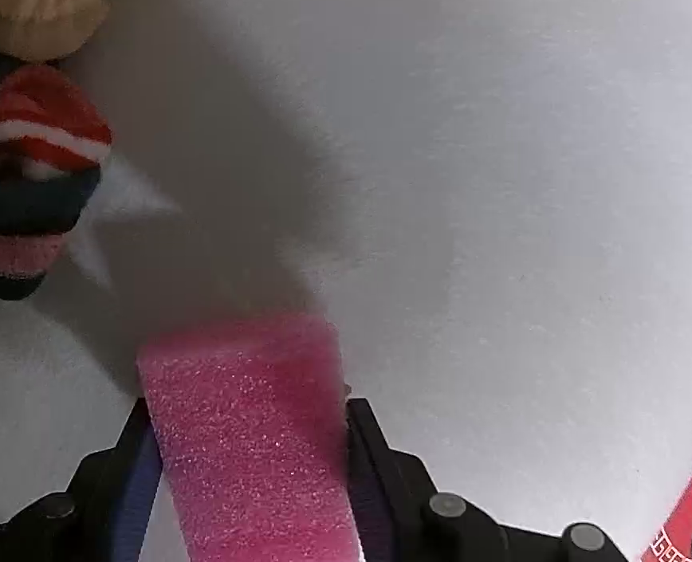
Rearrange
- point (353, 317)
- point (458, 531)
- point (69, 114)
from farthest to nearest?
point (353, 317) > point (69, 114) > point (458, 531)

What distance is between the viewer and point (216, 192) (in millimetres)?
109

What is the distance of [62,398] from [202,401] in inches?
1.66

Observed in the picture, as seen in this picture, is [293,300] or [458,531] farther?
[293,300]

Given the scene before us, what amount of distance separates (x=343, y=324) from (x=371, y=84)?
5.8cm

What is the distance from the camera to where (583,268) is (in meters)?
0.124

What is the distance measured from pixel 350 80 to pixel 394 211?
0.033 metres

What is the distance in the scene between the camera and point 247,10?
104 millimetres

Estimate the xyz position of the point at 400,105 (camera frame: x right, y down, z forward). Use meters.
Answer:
(0.014, -0.042, 0.113)

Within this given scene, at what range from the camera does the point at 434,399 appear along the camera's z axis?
121 mm

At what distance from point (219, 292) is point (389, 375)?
1.80 inches

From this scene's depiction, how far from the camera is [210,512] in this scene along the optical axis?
0.102 meters

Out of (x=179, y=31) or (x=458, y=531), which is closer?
(x=458, y=531)

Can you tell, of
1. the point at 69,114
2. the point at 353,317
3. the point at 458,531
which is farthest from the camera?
the point at 353,317

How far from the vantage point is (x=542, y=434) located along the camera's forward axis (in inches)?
4.98

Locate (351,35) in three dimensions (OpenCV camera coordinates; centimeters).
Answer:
(0.4, -5.9, 10.9)

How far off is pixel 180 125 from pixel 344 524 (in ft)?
0.338

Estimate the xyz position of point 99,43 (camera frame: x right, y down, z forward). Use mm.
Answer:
(-58, -60, 100)

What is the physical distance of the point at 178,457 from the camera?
0.100 meters

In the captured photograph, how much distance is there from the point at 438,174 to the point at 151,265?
7.2 cm

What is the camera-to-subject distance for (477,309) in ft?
0.394

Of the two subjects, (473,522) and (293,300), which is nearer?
(473,522)

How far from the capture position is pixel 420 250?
0.117m
